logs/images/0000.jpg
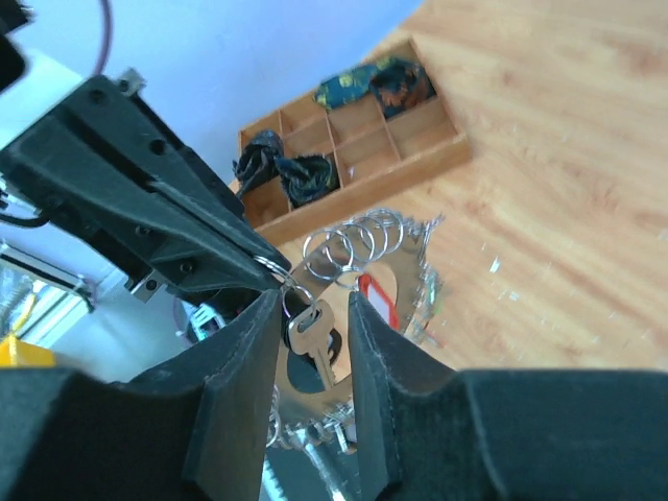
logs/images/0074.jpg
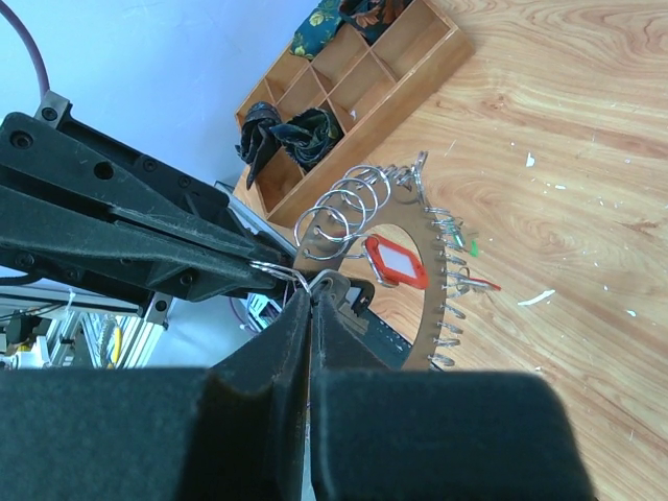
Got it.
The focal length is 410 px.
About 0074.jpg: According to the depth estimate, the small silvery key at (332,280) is 7in from the camera.
